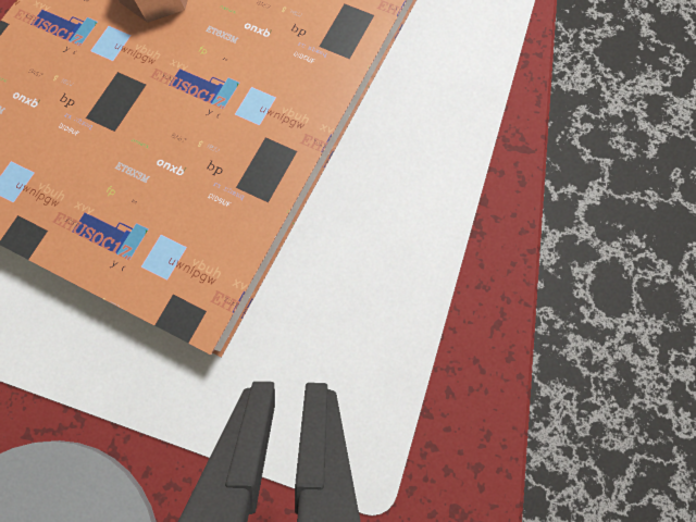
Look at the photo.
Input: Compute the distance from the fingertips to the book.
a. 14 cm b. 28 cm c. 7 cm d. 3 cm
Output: a
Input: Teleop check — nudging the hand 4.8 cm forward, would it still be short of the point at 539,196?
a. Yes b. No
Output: a
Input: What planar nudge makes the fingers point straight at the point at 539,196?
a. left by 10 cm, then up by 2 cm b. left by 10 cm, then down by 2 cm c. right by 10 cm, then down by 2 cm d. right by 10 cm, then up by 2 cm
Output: d
